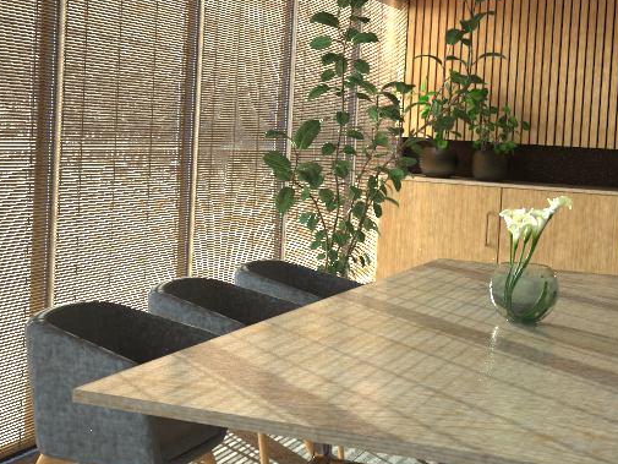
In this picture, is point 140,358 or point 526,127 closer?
point 140,358

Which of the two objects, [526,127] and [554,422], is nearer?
[554,422]

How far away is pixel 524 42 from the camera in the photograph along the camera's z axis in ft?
33.6

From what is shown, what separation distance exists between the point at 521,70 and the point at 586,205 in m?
1.56

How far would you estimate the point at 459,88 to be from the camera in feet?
35.2

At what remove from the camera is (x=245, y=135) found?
749cm

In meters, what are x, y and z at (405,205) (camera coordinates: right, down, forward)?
(0.91, -0.25, 10.20)

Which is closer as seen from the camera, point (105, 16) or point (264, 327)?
point (264, 327)

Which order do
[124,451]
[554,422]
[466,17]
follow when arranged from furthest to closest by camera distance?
[466,17], [124,451], [554,422]

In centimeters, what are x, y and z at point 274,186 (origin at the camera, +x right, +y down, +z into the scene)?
(-25, -34, 802)

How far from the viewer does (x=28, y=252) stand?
5358mm

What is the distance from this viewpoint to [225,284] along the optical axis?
17.8 feet

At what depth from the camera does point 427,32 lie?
1061 centimetres

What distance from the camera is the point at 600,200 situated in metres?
9.51

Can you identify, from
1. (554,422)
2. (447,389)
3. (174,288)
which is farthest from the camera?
(174,288)

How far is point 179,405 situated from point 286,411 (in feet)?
0.97

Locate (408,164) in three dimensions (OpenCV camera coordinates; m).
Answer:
(0.76, -0.52, 8.29)

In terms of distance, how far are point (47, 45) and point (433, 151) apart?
215 inches

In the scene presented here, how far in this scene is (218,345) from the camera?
383 centimetres

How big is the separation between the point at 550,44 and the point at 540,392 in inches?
289

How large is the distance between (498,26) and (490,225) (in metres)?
1.98

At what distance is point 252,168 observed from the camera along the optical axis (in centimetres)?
765

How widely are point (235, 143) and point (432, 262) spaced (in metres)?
1.69
